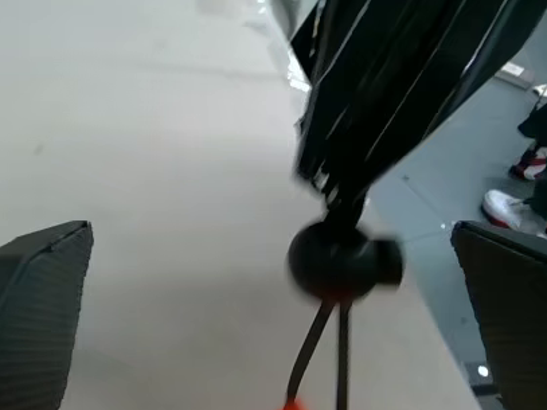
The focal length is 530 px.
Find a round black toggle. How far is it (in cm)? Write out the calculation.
Pixel: (343, 258)
Endpoints: (288, 254), (401, 279)
Apparent size = √((401 - 288)² + (279 - 254)²) = 116 px
Physical size ≈ 1.9 cm
Depth = focal length · physical size / apparent size = 530 · 1.9 / 116 = 8.7 cm
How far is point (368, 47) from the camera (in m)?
0.089
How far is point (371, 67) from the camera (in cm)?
8.9
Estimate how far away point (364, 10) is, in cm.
8.9
